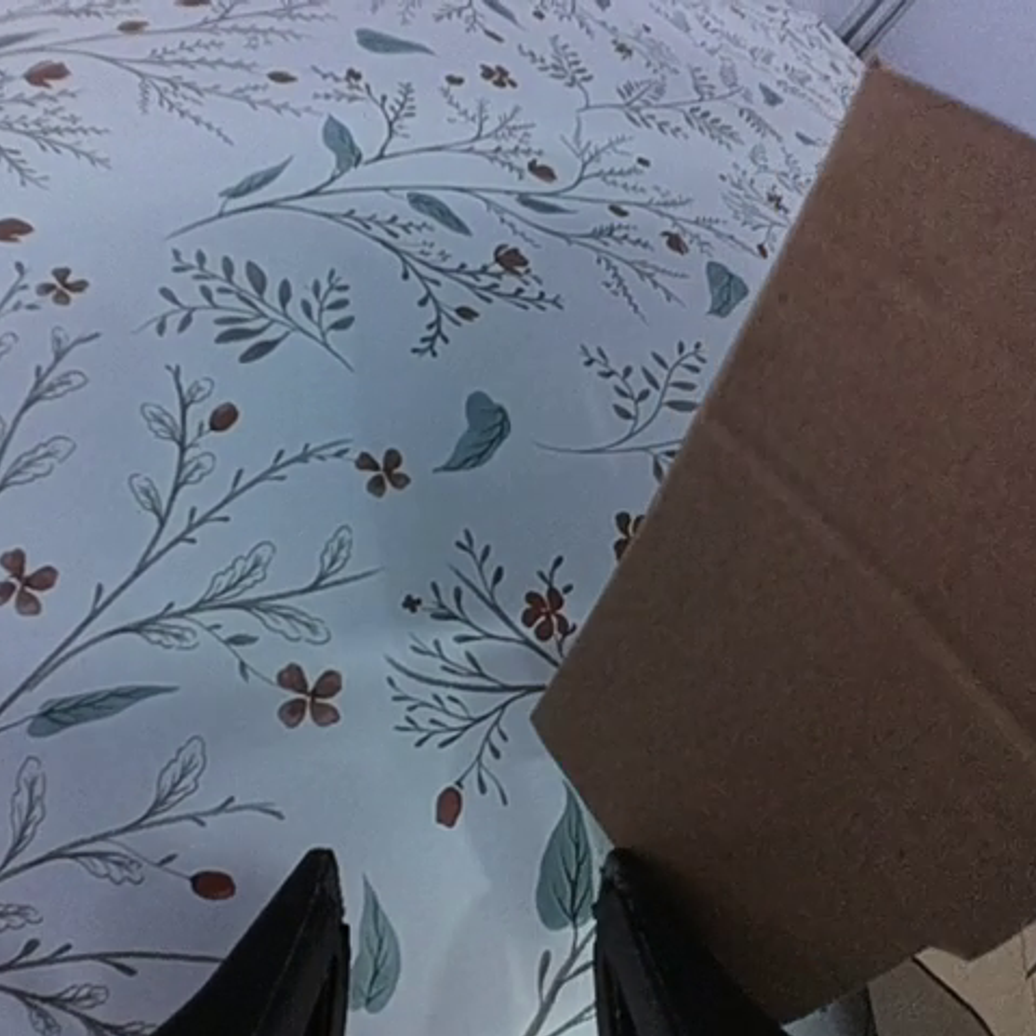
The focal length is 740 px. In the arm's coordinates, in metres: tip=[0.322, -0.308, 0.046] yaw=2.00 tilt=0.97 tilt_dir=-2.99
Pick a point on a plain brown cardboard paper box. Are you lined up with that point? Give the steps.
Plain brown cardboard paper box: at (857, 697)
Spot straight below the gripper: (385, 879)
Offset right in the image ≈ 0.018 m
Offset up in the image ≈ 0.017 m
Image right, in the arm's axes = (cos(yaw), sin(yaw)) = (cos(2.00), sin(2.00)) = (-0.416, 0.909)
Image up, in the arm's axes = (-sin(yaw), cos(yaw)) = (-0.909, -0.416)
Move = offset right × image right + offset up × image up = 0.018 × (-0.416, 0.909) + 0.017 × (-0.909, -0.416) = (-0.023, 0.009) m
Target = tip + move = (0.322, -0.308) + (-0.023, 0.009) = (0.299, -0.299) m
Length of the move = √((-0.023)² + 0.009²) = 0.025 m
Lined up (within 0.02 m)? 0.025 ≥ 0.02, so no
